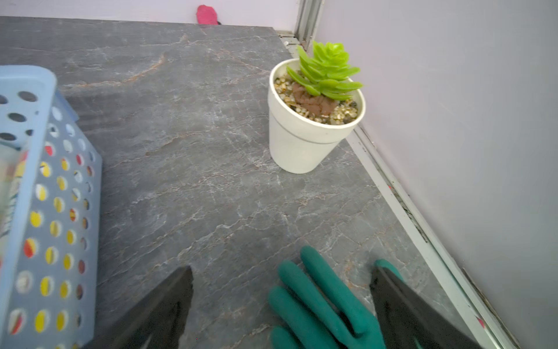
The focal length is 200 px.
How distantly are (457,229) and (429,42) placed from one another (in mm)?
232

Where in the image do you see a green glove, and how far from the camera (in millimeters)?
(326, 308), 146 millimeters

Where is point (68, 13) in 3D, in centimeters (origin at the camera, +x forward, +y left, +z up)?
(29.8, 32.4, 22.3)

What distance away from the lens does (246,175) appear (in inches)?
8.59

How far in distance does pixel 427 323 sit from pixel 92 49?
430 millimetres

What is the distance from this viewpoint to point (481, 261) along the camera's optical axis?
239 mm

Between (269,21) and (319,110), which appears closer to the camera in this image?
(319,110)

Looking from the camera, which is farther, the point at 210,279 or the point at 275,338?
the point at 210,279

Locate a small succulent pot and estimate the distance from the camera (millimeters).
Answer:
[301, 142], 180 millimeters

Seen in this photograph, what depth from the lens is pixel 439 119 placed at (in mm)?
259

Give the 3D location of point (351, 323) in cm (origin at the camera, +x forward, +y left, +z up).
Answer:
(14.7, -5.5, -10.8)

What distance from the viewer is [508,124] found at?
20.5cm

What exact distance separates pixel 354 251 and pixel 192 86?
28.4cm

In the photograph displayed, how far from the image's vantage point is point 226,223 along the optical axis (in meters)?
0.187

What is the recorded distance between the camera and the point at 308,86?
0.550ft

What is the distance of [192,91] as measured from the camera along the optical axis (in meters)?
0.272

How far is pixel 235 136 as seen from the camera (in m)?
0.244

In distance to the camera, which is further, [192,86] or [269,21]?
[269,21]

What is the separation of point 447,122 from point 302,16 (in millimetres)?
361
